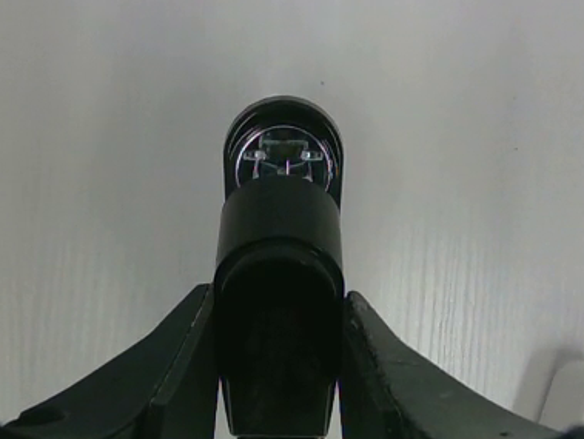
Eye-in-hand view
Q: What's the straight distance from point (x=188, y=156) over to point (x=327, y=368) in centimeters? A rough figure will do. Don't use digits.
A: Twelve centimetres
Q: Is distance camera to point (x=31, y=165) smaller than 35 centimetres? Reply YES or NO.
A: YES
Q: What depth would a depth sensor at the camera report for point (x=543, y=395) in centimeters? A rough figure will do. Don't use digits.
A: Twenty-five centimetres
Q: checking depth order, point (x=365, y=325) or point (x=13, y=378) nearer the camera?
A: Point (x=365, y=325)
